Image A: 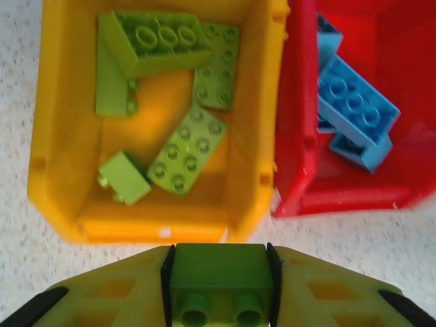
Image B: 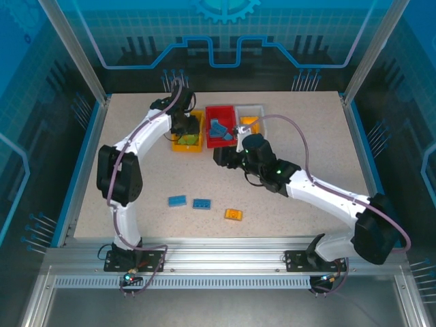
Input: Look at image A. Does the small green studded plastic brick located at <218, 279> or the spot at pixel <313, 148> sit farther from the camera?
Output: the spot at pixel <313, 148>
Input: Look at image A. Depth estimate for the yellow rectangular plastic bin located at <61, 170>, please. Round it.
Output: approx. 14 cm
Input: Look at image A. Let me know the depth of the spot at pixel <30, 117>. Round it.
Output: approx. 19 cm
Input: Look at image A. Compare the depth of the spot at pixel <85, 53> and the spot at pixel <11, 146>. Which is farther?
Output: the spot at pixel <11, 146>
